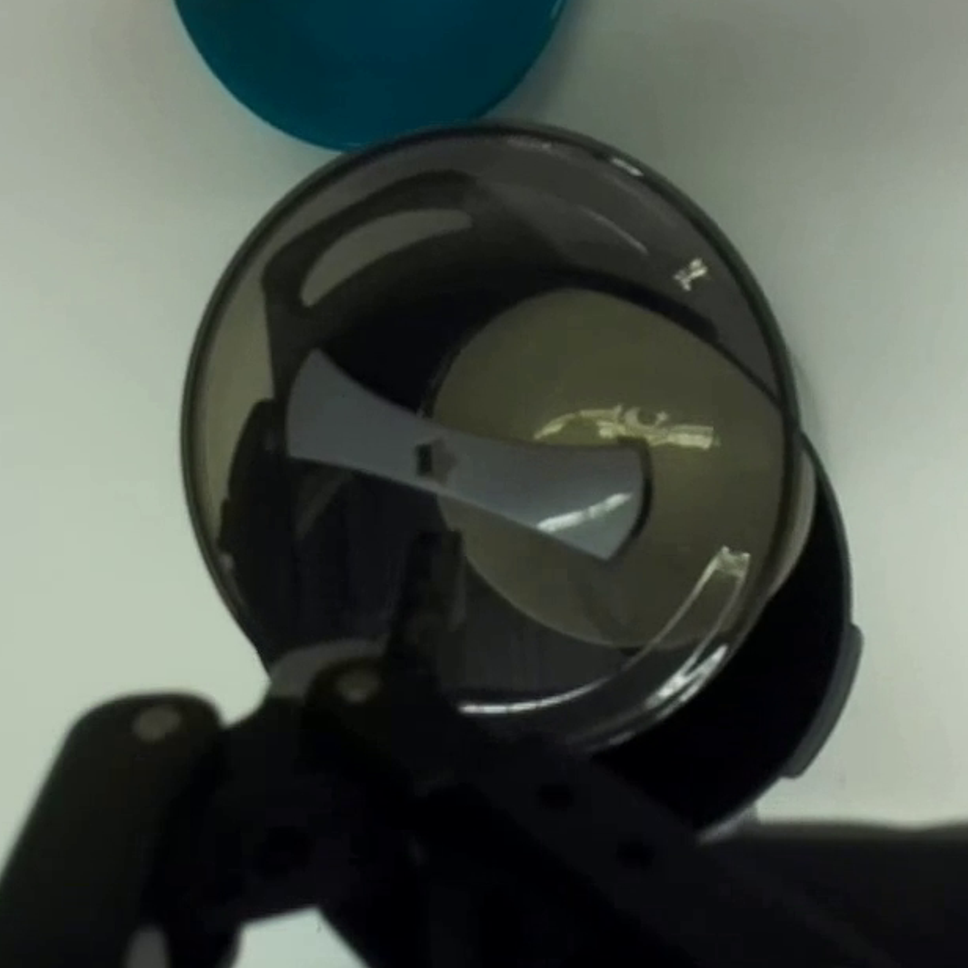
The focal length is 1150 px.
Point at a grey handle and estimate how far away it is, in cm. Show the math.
Location: (462, 461)
Endpoints: (287, 402), (642, 512)
Span in the image = √((642 - 287)² + (512 - 402)²) = 372 px
Physical span ≈ 6.4 cm
Depth = focal length × physical span / span in the image = 1150 × 6.4 / 372 = 19.8 cm
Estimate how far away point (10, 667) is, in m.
0.34
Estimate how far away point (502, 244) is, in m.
0.20
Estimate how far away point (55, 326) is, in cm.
30.2
